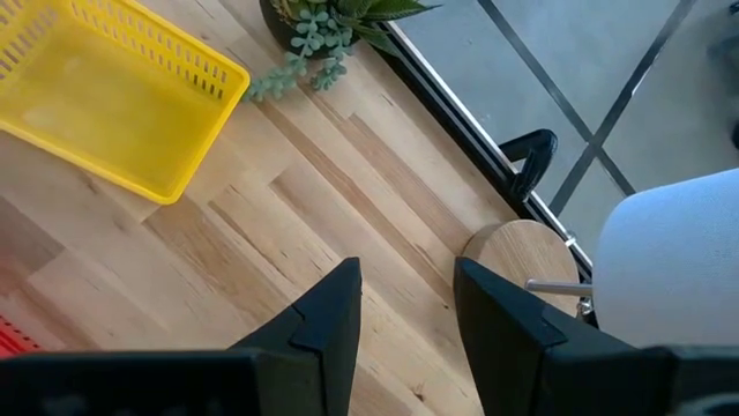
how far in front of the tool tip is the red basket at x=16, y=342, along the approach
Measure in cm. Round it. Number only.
10

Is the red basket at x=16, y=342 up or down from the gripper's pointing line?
down

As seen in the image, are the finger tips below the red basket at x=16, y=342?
no

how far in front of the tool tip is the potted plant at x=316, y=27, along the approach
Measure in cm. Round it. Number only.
24

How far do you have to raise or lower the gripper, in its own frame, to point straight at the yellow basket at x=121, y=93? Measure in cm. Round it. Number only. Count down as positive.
-4

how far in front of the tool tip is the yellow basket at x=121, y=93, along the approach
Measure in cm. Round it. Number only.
21

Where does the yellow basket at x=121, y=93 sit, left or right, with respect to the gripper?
left

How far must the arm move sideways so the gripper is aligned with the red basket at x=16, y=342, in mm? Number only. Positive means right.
-243

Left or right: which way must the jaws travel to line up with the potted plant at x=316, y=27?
left

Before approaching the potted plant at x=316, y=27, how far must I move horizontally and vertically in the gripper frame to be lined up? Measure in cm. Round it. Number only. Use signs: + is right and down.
-6, -9

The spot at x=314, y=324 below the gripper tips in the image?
yes

